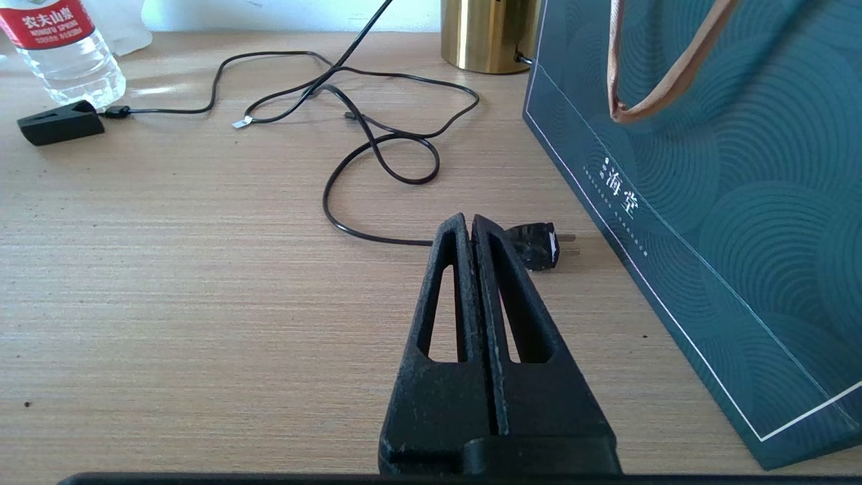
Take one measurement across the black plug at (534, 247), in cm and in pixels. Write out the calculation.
Actual span ≈ 3.2 cm
Edges: (530, 223), (539, 271)
Span in the image = √((539 - 530)² + (271 - 223)²) = 49 px
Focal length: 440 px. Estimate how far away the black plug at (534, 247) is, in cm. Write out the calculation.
Depth = focal length × actual span / span in the image = 440 × 3.2 / 49 = 28.7 cm
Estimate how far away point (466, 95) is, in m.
0.444
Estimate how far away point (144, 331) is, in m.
0.261
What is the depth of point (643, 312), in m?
0.273
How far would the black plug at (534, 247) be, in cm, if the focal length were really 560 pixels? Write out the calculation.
Depth = focal length × actual span / span in the image = 560 × 3.2 / 49 = 36.6 cm
